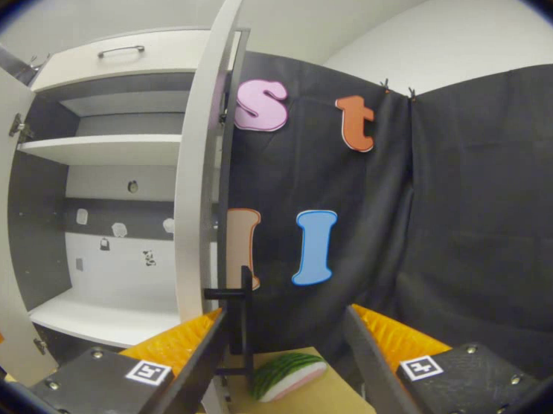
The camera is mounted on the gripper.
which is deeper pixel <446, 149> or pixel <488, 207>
pixel <446, 149>
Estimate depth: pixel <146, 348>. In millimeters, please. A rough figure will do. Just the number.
84
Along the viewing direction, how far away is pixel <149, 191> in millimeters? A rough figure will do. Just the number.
573
